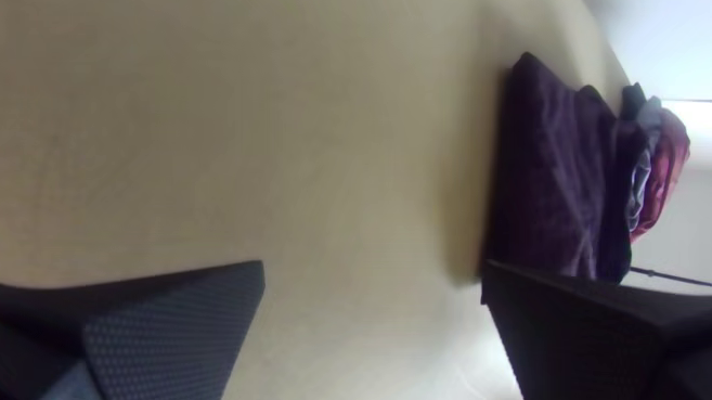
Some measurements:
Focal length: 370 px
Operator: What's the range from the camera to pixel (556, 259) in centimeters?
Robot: 30.2
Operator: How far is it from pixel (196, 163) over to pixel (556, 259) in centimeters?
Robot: 29.9
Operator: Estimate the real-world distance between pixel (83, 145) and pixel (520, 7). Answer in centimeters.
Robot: 38.0
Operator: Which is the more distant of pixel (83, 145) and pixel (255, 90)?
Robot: pixel (255, 90)
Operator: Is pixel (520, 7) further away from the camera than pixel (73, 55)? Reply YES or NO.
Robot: YES
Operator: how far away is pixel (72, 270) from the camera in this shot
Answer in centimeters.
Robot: 13.6
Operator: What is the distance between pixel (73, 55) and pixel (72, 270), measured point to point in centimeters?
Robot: 9.8
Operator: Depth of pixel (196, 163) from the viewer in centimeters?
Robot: 16.8
